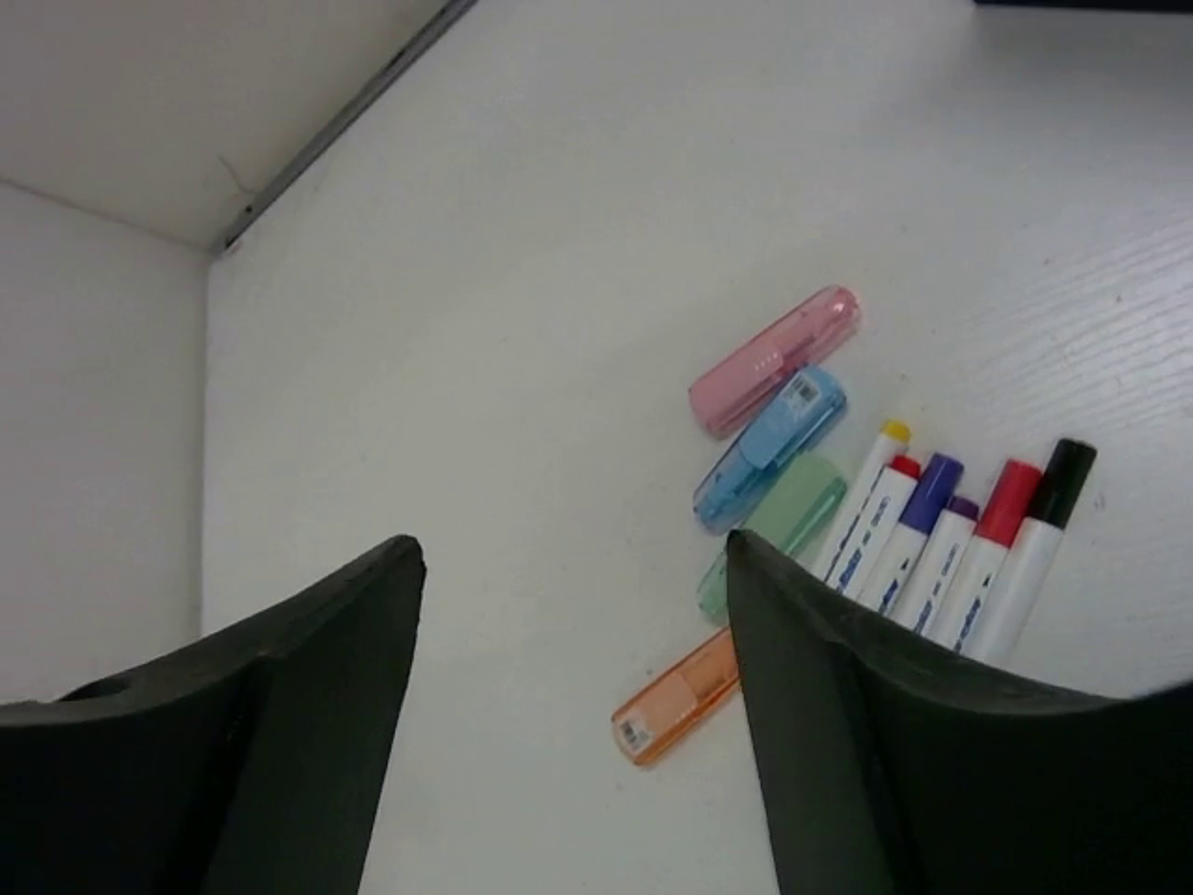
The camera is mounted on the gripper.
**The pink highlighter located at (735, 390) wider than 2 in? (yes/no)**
No

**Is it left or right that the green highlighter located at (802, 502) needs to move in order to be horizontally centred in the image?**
Left

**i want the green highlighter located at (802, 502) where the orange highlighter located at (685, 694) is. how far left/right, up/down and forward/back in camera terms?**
Left: 1.8 in / down: 3.3 in / forward: 0.8 in

